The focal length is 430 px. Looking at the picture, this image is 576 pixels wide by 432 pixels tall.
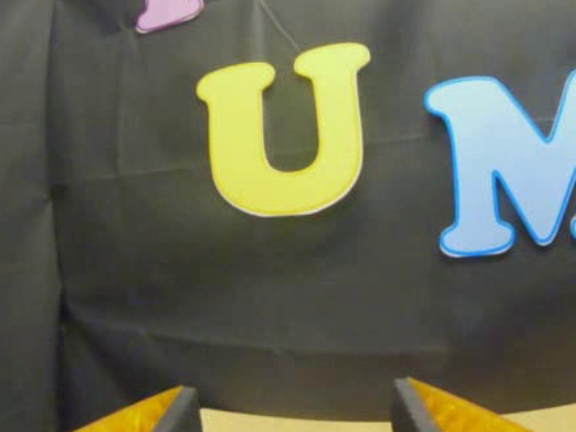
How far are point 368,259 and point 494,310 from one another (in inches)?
9.55

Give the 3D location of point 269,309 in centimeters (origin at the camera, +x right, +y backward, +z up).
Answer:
(-3.6, -78.0, -20.3)

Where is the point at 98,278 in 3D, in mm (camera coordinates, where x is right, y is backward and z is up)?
(-452, -923, -172)

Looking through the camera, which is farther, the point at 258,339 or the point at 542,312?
the point at 258,339

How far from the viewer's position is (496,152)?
2.023ft

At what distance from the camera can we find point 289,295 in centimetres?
76.6

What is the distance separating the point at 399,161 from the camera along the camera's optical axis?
0.691 metres

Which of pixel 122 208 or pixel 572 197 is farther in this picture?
pixel 122 208

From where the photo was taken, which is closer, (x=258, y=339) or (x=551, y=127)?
(x=551, y=127)

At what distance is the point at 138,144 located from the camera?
0.890 m

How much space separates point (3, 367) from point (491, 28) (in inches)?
51.48

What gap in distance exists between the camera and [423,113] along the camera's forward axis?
2.200 ft

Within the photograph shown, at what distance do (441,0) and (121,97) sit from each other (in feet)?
2.458

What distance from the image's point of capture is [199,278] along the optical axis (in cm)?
82.6

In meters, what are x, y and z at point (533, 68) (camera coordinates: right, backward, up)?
(0.423, -0.591, 0.284)

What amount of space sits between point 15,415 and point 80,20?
3.981 ft

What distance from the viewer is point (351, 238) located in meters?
0.727

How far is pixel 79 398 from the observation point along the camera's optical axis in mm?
975

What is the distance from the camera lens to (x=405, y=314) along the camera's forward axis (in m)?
0.702

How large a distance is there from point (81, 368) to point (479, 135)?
3.645ft

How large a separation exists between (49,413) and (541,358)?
1.137m
